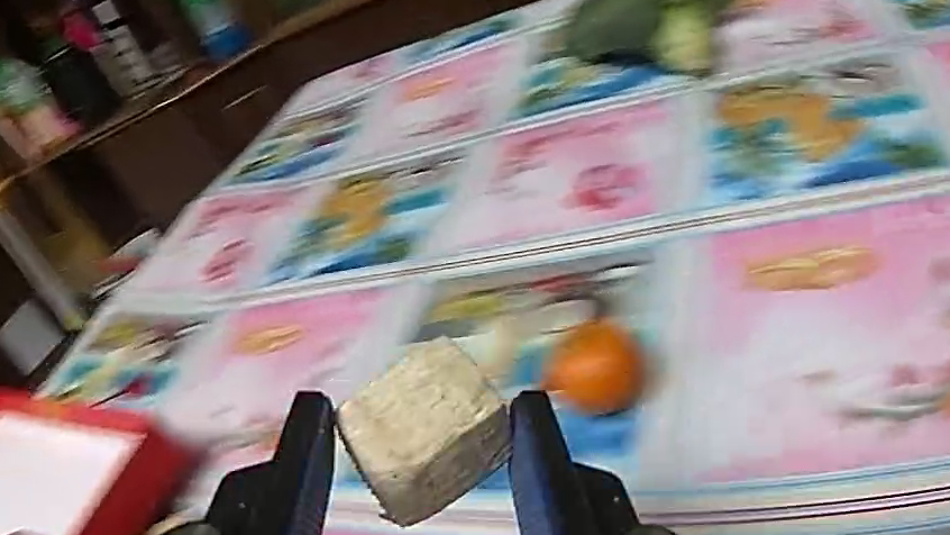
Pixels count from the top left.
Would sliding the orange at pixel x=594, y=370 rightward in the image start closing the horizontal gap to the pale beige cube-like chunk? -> no
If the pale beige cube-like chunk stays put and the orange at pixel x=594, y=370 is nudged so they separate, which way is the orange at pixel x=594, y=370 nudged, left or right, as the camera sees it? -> right
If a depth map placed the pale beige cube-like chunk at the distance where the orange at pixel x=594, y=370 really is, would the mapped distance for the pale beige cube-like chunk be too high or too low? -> too high
